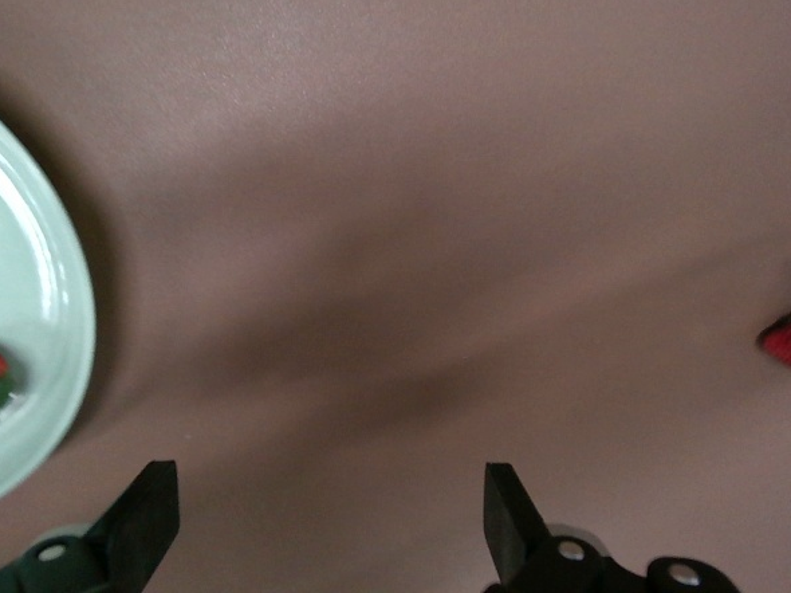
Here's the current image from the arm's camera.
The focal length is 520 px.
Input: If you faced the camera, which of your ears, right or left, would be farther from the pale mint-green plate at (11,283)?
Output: Left.
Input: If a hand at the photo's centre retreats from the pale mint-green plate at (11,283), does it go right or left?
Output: Right.
